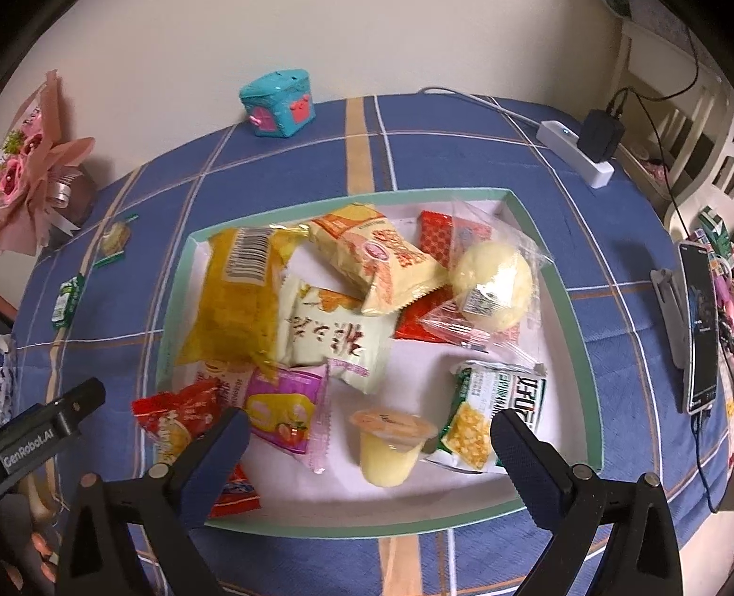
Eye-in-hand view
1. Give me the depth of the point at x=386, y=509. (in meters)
0.138 m
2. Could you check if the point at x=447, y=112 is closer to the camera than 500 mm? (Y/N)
Y
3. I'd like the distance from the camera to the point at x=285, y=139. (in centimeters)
33.7 cm
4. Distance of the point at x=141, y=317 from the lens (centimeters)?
22.3 cm
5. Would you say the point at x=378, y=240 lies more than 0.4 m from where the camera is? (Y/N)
N
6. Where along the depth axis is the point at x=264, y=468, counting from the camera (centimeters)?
15.4 cm
